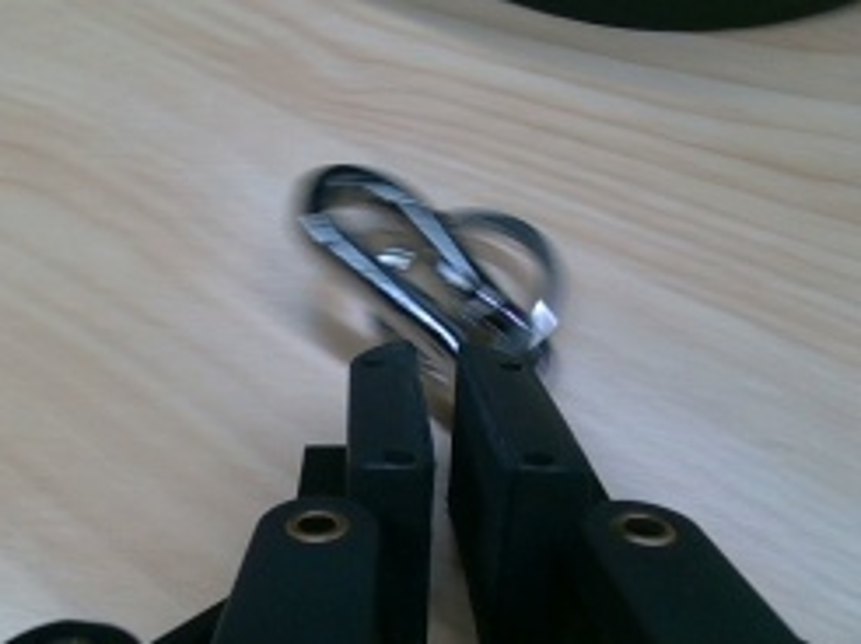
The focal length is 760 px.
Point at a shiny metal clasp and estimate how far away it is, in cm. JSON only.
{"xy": [404, 246], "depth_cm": 12.8}
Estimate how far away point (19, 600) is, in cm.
10.7
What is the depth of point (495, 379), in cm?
8.8
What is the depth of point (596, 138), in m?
0.14
